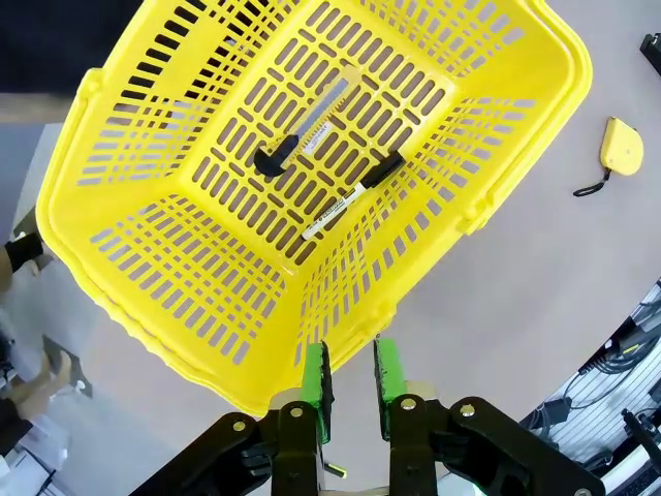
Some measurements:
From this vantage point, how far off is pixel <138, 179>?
13 in.
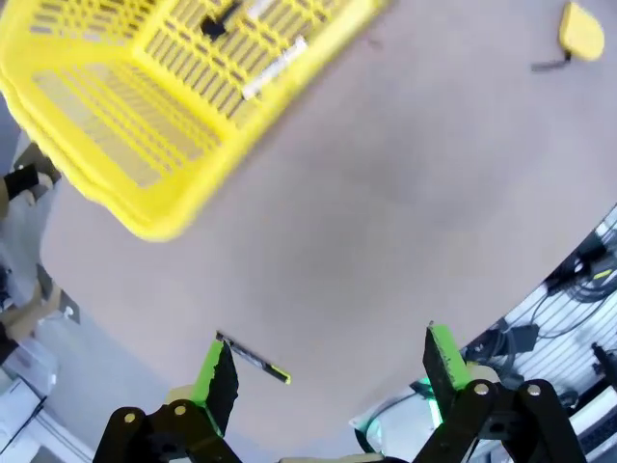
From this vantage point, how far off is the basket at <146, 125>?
11 in.
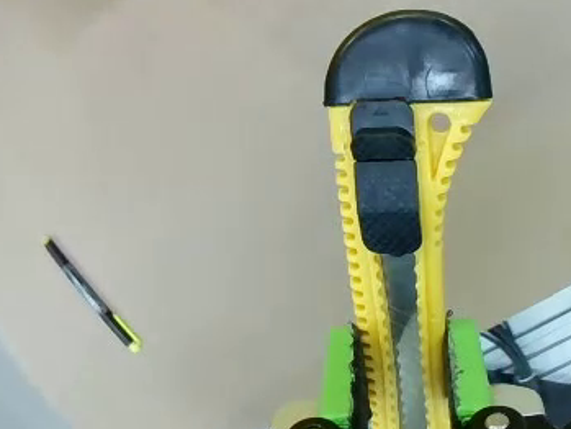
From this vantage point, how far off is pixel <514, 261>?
16 in.
